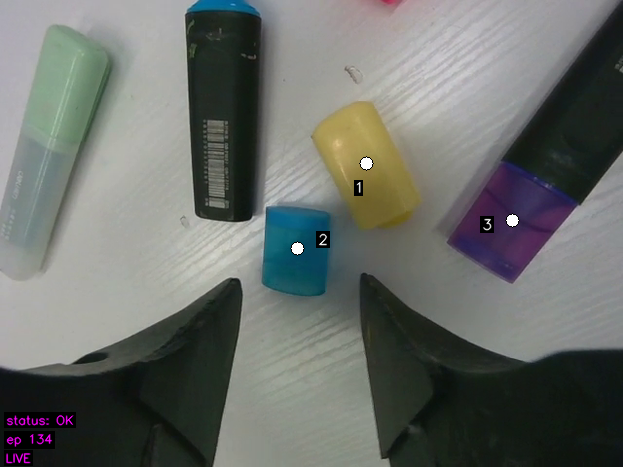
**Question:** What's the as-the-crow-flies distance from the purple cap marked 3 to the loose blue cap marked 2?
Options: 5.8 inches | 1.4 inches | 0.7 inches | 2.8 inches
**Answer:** 2.8 inches

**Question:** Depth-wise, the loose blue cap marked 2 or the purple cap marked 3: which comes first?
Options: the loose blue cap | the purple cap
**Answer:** the purple cap

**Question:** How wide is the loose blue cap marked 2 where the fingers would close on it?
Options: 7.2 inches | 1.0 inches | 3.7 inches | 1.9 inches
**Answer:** 1.0 inches

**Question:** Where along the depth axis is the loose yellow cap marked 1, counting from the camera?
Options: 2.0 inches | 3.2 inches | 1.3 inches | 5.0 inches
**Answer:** 5.0 inches

